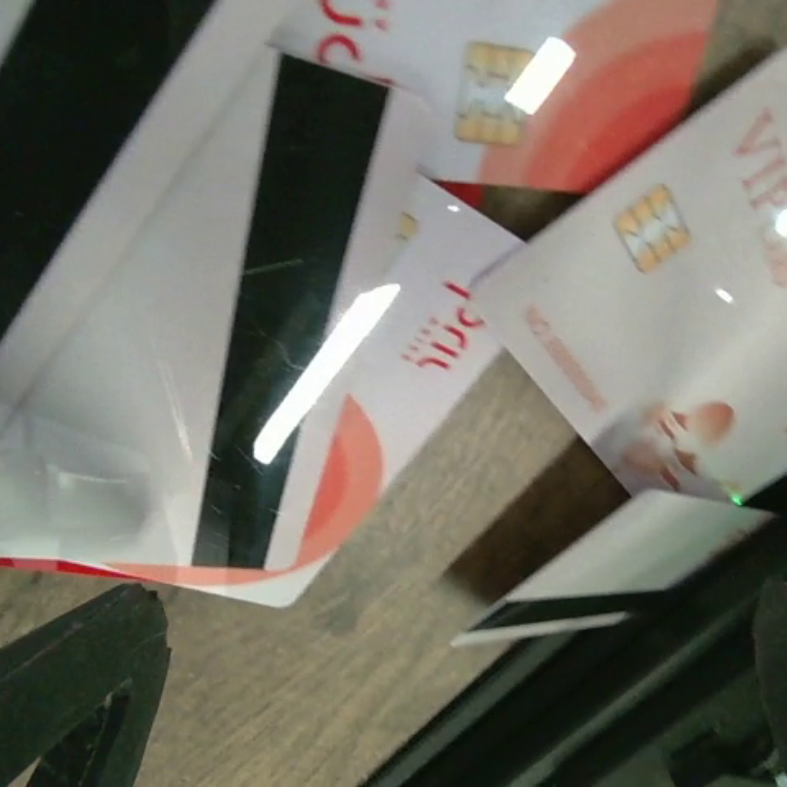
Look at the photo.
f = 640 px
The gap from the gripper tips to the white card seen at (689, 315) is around 2.4 inches.
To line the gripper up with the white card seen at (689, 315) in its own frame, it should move 1.5 inches to the right and 1.5 inches up.
